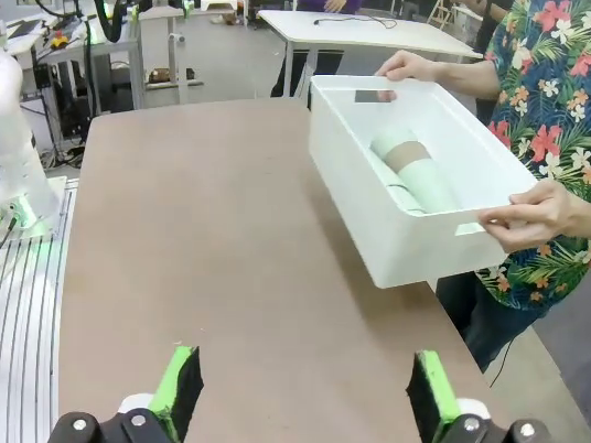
Question: depth check: the basket at (368, 212) vs the spot at pixel (200, 79), which is farther
Answer: the spot at pixel (200, 79)

Question: Of the spot at pixel (309, 31) and the spot at pixel (283, 287), which one is farther from the camera?
Answer: the spot at pixel (309, 31)

Question: Find the distance between the spot at pixel (309, 31) and the basket at (368, 212). Roughly is fine. Spell it out.
Answer: one hundred sixty-five centimetres

Question: Depth of the spot at pixel (210, 352) from the viewer? Roughly is fine. Spell it out.
Answer: fifty-two centimetres

Question: Can you tell me whether the spot at pixel (556, 173) or the spot at pixel (110, 128) is closer to the camera?
Answer: the spot at pixel (556, 173)

